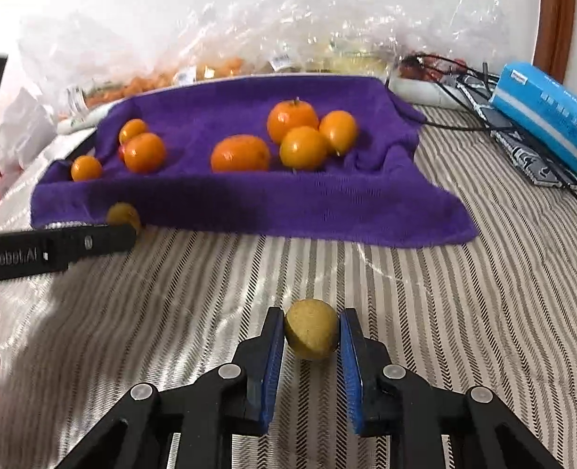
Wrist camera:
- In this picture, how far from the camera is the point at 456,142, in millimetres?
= 244
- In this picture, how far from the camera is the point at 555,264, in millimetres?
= 135
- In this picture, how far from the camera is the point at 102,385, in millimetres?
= 116
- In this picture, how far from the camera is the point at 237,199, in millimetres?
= 168
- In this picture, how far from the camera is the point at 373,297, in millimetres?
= 141
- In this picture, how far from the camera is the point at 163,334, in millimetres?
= 137
